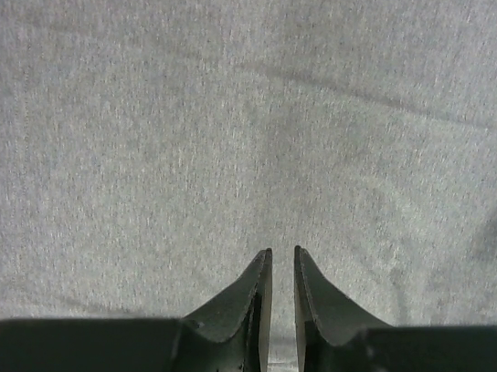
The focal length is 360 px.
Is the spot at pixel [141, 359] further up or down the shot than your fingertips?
down

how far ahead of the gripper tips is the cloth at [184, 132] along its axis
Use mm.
approx. 132 mm

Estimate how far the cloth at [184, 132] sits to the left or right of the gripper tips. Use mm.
73 mm left

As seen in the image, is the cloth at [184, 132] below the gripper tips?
no

